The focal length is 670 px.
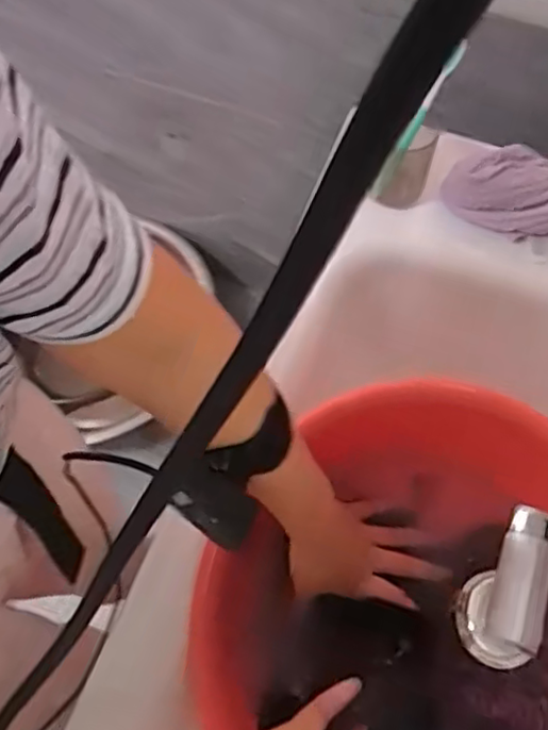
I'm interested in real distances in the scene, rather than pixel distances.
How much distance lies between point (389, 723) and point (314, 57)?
0.896 meters

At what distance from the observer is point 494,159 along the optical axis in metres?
0.688

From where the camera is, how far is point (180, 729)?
561 mm

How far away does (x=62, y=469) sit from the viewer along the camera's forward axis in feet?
1.881

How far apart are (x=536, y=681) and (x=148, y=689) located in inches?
12.22

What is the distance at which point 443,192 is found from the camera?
71.0 cm

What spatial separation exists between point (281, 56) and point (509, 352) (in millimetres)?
641

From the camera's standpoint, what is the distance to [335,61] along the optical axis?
3.326 ft

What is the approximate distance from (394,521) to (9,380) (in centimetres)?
40.1

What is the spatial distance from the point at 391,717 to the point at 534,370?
35.6 cm

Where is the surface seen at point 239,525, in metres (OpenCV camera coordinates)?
(-0.019, 0.100, 0.466)

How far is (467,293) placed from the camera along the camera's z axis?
0.712 metres

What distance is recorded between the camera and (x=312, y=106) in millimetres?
1119

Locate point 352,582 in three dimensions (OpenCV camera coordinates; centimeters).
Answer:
(7.0, 17.7, 59.6)

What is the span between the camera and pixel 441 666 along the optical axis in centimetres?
57.5

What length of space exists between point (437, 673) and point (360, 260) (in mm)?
396

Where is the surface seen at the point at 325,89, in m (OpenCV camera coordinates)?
(0.089, -0.468, 1.074)

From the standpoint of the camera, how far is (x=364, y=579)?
0.601 m
